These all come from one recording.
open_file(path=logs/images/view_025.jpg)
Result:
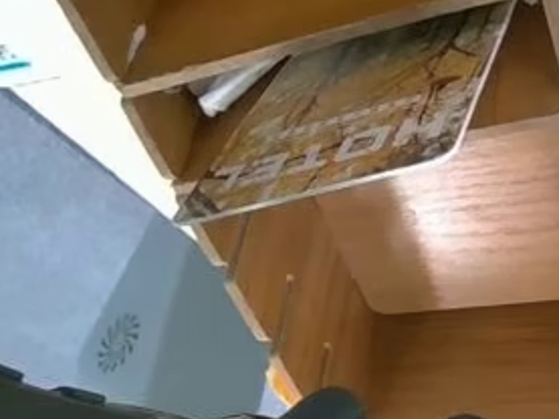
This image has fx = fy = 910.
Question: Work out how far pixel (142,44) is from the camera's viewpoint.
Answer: 191 mm

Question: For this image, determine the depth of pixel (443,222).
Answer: 236 mm

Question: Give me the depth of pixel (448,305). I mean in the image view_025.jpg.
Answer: 259 mm

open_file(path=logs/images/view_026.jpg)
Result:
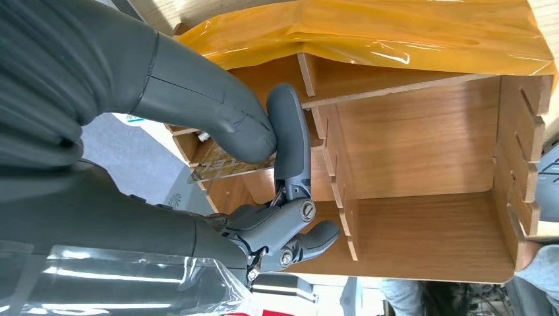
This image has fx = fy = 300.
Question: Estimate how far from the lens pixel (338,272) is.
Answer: 199 mm

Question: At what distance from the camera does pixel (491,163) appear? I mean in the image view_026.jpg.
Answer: 176 mm

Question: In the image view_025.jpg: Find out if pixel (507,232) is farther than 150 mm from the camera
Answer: yes

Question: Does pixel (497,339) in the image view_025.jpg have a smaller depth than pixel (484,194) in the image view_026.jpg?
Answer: no

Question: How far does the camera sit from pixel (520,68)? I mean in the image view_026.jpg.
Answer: 101 mm

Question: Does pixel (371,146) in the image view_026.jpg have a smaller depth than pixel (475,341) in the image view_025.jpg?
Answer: yes

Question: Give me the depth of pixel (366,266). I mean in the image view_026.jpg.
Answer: 194 mm

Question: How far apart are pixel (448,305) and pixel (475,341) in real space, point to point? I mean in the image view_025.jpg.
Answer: 15 mm

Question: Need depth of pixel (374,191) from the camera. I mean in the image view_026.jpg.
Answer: 216 mm

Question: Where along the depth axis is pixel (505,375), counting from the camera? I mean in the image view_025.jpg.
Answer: 236 mm

